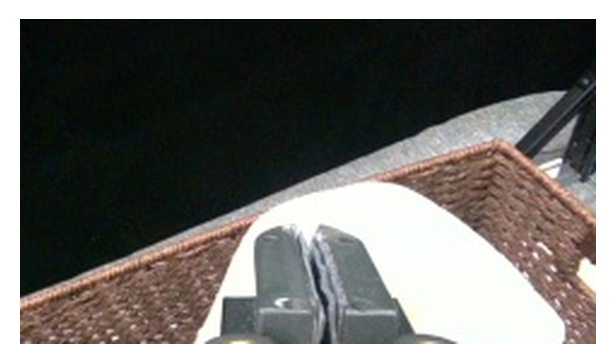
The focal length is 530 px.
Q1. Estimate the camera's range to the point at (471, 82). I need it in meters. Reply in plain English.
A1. Looking through the camera, the point at (471, 82) is about 1.245 m away.

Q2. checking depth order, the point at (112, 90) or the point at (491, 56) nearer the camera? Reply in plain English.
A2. For the point at (112, 90) versus the point at (491, 56), closer to the camera is the point at (112, 90).

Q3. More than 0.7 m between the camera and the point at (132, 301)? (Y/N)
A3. N

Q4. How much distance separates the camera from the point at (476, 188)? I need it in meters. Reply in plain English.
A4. Looking through the camera, the point at (476, 188) is about 0.398 m away.

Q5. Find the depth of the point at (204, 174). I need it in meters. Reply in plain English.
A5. The point at (204, 174) lies at roughly 1.080 m from the camera.

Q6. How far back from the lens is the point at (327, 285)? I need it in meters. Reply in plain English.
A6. Along the camera's viewing axis, the point at (327, 285) is 0.084 m out.

